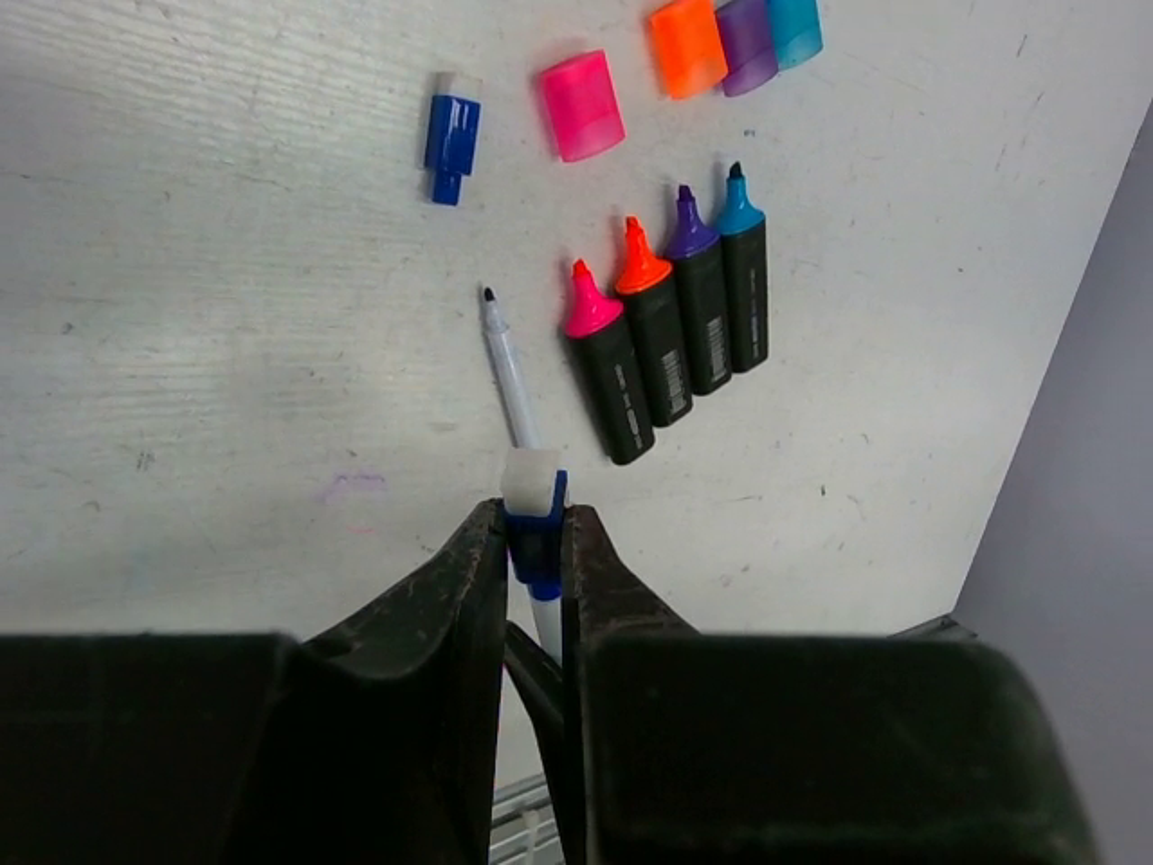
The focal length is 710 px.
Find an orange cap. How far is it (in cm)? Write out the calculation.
Location: (687, 36)
Edge pixels: (656, 55), (719, 39)
Span in pixels = sqrt((719 - 656)^2 + (55 - 39)^2) = 65 px
True span ≈ 2.4 cm
Distance = focal length * true span / span in pixels = 710 * 2.4 / 65 = 26.2 cm
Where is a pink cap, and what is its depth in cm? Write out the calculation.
Location: (579, 91)
Edge pixels: (548, 116), (615, 96)
Span in pixels = sqrt((615 - 548)^2 + (116 - 96)^2) = 70 px
True span ≈ 2.5 cm
Distance = focal length * true span / span in pixels = 710 * 2.5 / 70 = 25.4 cm
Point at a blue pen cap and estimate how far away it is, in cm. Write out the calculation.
Location: (454, 118)
Edge pixels: (443, 202), (460, 77)
Span in pixels = sqrt((460 - 443)^2 + (202 - 77)^2) = 126 px
True span ≈ 3.9 cm
Distance = focal length * true span / span in pixels = 710 * 3.9 / 126 = 22.0 cm
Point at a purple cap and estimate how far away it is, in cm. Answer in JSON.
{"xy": [759, 71], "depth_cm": 27.9}
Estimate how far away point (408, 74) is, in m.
0.221
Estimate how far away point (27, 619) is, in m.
0.216
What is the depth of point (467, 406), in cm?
27.9
